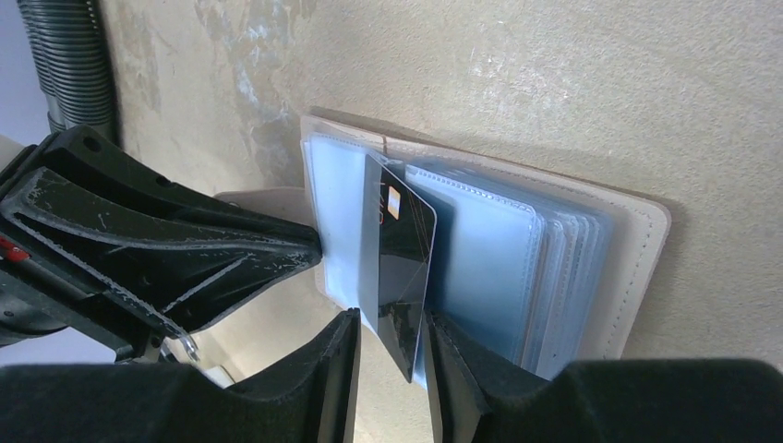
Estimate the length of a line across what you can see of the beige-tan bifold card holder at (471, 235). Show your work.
Real span: about 9.3 cm
Edge pixels: (403, 373), (459, 151)
Span in pixels = sqrt((459 - 403)^2 + (373 - 151)^2) = 229 px
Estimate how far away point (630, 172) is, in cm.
11.0
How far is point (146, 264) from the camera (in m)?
0.19
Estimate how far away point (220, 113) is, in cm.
26.4
